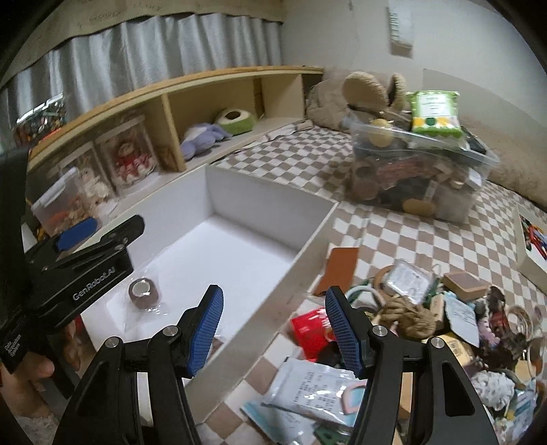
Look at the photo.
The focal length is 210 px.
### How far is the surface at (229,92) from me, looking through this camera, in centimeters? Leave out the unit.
82

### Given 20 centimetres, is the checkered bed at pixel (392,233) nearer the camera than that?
no

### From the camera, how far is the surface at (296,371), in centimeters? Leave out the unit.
20

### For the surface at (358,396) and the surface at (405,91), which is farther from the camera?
surface at (405,91)

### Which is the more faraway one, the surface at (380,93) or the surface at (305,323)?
surface at (380,93)

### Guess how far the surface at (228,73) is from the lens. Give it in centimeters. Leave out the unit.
52

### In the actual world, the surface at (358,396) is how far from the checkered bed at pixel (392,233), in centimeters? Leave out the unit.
33

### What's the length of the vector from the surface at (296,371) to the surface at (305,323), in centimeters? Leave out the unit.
6

